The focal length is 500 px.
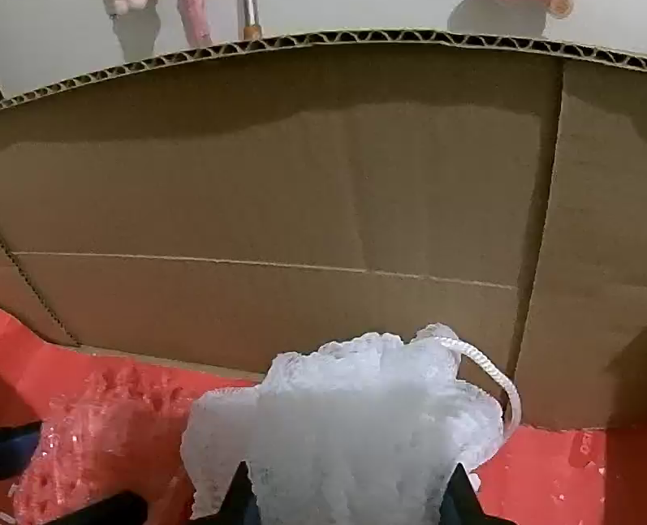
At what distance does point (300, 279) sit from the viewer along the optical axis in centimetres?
15.5

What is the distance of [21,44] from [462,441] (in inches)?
59.06

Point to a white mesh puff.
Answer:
(350, 482)

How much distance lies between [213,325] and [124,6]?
0.972m

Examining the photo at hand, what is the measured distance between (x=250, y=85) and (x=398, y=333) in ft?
0.297

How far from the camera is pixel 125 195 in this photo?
0.149 m

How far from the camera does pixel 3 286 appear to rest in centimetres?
21.5

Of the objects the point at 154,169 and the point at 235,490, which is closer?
the point at 235,490

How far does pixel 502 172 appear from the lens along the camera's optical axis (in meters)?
0.107

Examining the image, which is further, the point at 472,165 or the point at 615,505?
the point at 615,505

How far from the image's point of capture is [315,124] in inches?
4.49

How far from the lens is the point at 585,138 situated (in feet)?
0.307

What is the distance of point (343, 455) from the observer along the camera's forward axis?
0.110m

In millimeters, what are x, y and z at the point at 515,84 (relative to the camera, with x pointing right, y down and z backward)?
(38, -37, -92)

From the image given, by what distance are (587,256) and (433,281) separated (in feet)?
0.144

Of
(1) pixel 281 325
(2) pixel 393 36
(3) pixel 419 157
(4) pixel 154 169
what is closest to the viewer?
(2) pixel 393 36

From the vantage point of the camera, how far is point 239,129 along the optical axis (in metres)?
0.121

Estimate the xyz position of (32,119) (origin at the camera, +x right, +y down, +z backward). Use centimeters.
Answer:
(-9.0, -4.8, -13.4)
